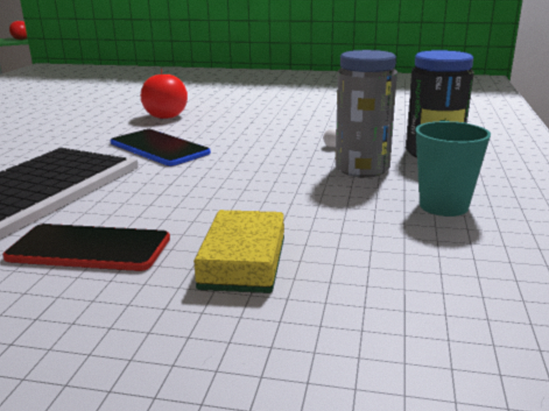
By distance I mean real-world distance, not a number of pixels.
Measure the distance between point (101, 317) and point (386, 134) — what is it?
0.397 metres

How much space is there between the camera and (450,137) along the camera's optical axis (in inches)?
23.98

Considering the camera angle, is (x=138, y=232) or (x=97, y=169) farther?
(x=97, y=169)

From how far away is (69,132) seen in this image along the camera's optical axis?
88.9 centimetres

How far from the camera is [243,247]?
1.545 feet

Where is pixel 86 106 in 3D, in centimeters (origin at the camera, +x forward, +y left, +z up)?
(103.8, 34.7, 18.3)

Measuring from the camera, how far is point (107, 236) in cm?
53.9

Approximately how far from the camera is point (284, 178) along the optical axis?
2.270ft

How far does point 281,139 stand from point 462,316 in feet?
1.548

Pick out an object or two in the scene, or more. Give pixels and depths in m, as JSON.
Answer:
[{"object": "jar", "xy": [438, 91], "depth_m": 0.697}, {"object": "phone", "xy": [160, 147], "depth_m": 0.786}, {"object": "cup", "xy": [449, 165], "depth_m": 0.555}]

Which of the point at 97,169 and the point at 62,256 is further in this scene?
the point at 97,169

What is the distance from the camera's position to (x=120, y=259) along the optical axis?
0.499 metres

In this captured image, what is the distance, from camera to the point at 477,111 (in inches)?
38.08

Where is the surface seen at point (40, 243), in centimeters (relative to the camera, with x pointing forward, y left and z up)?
(52.8, 22.0, -3.6)

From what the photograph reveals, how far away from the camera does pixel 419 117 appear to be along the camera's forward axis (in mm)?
724

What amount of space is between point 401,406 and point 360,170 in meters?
0.379

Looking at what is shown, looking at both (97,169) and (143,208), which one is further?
(97,169)

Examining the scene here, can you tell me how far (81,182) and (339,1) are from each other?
0.818m
